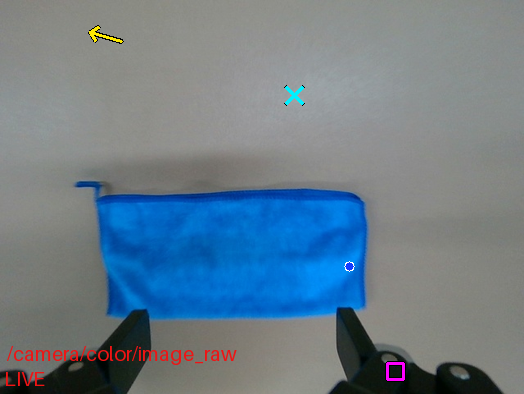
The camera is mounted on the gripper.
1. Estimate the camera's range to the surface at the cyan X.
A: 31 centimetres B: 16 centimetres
A
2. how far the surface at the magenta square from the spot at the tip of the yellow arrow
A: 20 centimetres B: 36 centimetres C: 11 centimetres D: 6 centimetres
B
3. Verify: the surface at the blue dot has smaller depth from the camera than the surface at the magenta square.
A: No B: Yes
A
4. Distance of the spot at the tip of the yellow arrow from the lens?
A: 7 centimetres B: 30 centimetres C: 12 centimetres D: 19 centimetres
B
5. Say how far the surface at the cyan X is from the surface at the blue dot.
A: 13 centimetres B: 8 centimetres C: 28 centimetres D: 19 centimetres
D
